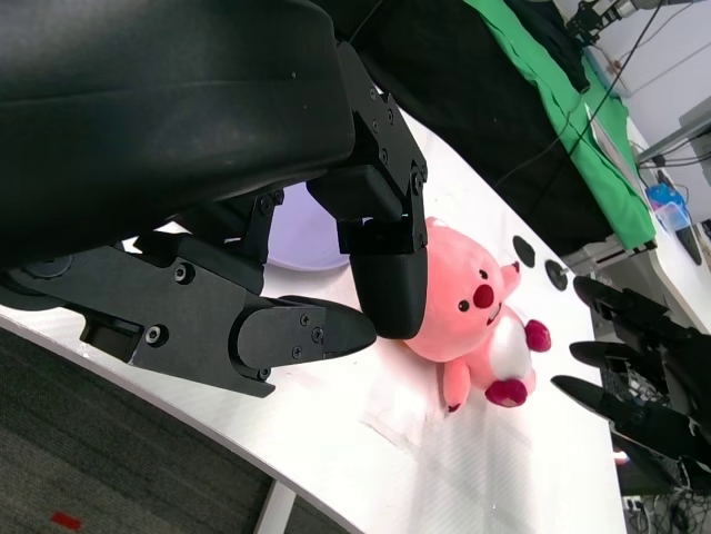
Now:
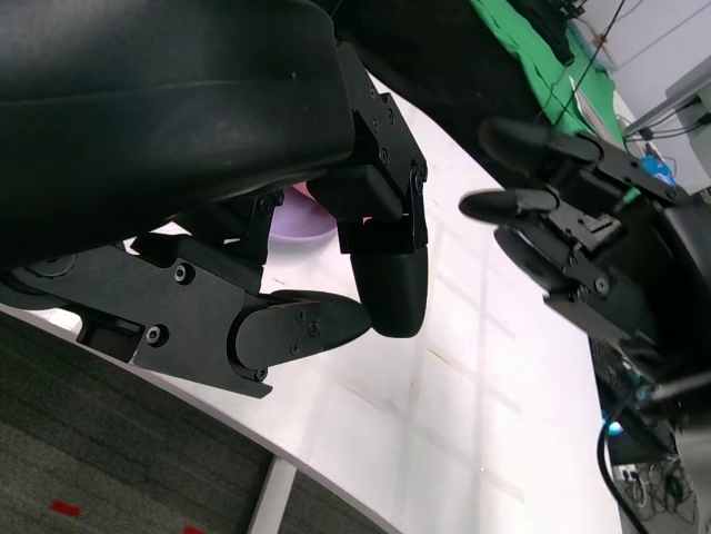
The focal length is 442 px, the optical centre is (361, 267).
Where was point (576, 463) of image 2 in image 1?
[586, 502]
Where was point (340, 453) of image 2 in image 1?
[354, 490]
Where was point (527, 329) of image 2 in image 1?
[539, 361]
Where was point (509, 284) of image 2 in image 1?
[522, 314]
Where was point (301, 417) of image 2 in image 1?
[317, 453]
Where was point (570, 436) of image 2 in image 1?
[581, 473]
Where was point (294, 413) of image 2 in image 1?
[311, 448]
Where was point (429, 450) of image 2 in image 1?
[441, 487]
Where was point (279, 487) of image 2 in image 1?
[280, 506]
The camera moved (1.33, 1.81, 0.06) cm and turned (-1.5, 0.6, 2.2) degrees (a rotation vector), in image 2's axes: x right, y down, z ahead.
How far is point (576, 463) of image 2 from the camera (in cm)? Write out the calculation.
In image 1: (586, 502)
Lens distortion: small
With the camera's turn undone = (586, 502) rotated by (1.5, -0.6, -2.2) degrees = (586, 478)
Shift in y = 478 - 463 = 15 px
Pixels from centre = 478 - 267 = 211 px
Depth = (focal length × move down - pixels from centre × move ahead) / shift = (442 × 1.81 - 211 × 0.06) / 15 = (800.02 - 12.66) / 15 = 787.36 / 15 = 52.5 cm
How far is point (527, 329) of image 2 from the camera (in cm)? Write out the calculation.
In image 1: (539, 361)
Lens distortion: small
With the camera's turn undone = (539, 361) rotated by (1.5, -0.6, -2.2) degrees = (536, 342)
Shift in y = 342 - 329 = 13 px
Pixels from centre = 342 - 267 = 75 px
Depth = (focal length × move down - pixels from centre × move ahead) / shift = (442 × 1.81 - 75 × 0.06) / 13 = (800.02 - 4.5) / 13 = 795.52 / 13 = 61.2 cm
